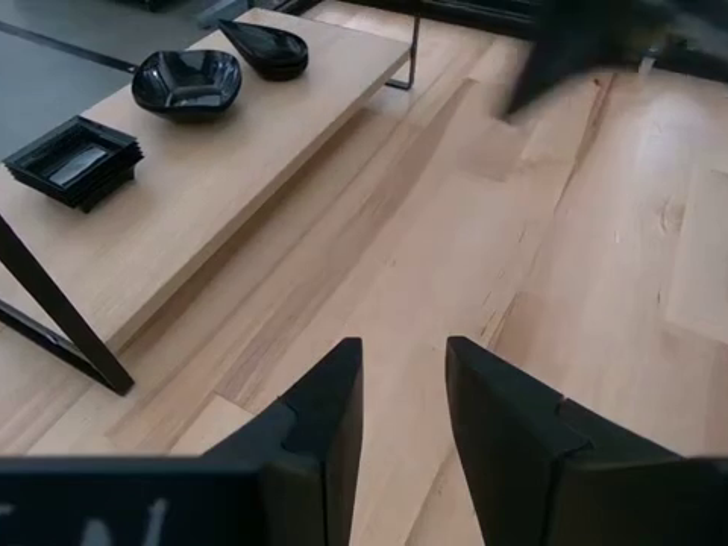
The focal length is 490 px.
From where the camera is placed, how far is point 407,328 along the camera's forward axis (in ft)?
1.073

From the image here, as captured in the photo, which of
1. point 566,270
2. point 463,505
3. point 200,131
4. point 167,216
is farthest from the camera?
point 200,131

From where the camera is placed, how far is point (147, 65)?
1.306 ft

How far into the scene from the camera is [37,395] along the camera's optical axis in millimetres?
298

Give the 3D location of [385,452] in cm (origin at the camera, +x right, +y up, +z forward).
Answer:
(1.2, -10.1, 27.4)

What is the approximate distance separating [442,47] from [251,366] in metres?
0.459

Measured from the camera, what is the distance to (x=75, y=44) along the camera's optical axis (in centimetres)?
266.1

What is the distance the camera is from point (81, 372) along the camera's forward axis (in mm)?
308

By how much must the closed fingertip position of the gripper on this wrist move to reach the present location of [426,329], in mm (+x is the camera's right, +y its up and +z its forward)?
(32, -17, 217)

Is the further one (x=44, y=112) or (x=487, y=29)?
(x=44, y=112)

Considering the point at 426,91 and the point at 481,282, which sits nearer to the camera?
the point at 481,282

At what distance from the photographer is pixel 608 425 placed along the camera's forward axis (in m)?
0.065

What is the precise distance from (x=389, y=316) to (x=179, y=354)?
0.139 metres

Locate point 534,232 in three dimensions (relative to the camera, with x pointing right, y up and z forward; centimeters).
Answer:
(13.3, 3.1, 38.3)

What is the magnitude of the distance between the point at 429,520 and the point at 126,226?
260 mm

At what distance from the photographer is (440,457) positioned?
0.890 feet

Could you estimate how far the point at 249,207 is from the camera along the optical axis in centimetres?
34.5

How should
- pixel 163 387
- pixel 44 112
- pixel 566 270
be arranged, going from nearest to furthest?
pixel 163 387, pixel 566 270, pixel 44 112

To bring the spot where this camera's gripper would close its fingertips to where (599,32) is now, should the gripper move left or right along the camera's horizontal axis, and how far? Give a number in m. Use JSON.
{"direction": "right", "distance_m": 0.103}

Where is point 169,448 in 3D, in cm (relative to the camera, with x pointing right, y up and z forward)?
(-11.1, -9.9, 27.6)

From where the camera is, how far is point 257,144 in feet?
1.266

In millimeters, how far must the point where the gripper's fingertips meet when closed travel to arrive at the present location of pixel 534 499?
49

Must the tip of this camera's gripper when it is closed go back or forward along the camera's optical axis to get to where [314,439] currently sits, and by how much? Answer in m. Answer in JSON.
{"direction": "back", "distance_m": 0.047}

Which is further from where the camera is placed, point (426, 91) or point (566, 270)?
point (426, 91)

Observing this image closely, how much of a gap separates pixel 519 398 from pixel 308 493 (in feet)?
0.123

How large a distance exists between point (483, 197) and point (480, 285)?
3.76 inches

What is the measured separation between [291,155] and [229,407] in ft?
0.630
